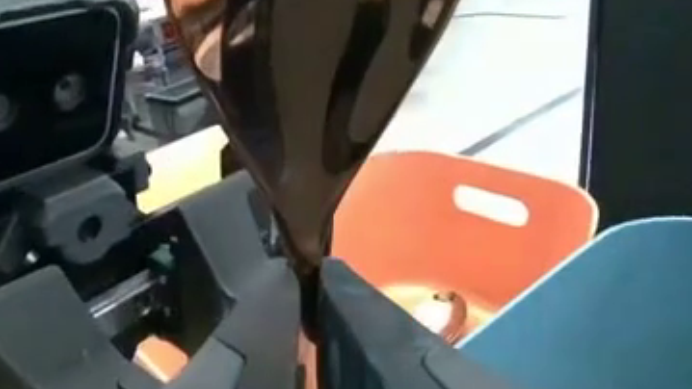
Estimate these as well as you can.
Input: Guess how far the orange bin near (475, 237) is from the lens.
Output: 19 inches
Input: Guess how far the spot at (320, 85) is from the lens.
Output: 4 inches
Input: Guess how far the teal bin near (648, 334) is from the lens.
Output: 15 inches
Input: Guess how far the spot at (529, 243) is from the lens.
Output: 18 inches
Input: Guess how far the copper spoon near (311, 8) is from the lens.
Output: 3 inches
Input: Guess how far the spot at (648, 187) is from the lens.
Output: 57 inches
